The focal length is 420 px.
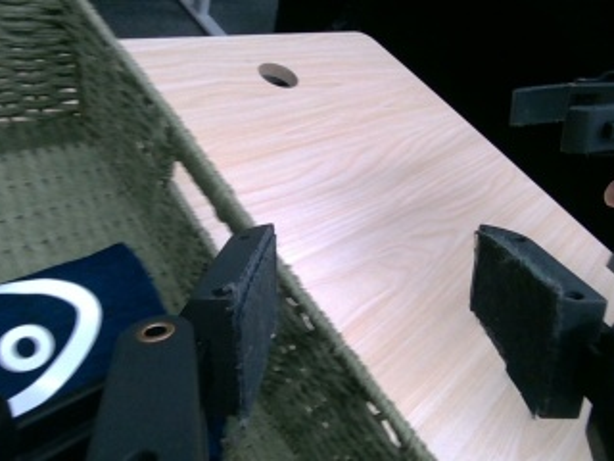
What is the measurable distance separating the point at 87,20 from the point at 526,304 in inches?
11.42

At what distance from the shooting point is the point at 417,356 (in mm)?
322

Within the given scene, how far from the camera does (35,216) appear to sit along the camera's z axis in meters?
0.291

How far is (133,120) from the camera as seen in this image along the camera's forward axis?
0.855 feet

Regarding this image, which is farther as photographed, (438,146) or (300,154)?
(438,146)

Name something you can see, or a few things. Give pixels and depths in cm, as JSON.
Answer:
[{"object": "folded navy cloth", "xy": [29, 337], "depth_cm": 19.9}]

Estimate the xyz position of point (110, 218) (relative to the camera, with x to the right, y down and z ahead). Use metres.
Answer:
(-0.139, -0.009, 0.307)

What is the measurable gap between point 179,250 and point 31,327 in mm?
92

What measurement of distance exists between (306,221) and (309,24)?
1413mm

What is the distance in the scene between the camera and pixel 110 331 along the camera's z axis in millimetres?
215

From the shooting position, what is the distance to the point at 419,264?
38.7 centimetres

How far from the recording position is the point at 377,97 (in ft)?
1.834

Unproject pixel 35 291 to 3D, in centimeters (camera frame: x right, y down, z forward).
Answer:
(-13.0, 2.9, 21.0)

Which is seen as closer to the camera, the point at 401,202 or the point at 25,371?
the point at 25,371

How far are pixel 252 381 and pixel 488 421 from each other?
0.294 meters

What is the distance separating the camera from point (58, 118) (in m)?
0.348

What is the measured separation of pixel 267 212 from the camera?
0.366 meters

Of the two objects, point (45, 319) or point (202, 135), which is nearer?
point (45, 319)
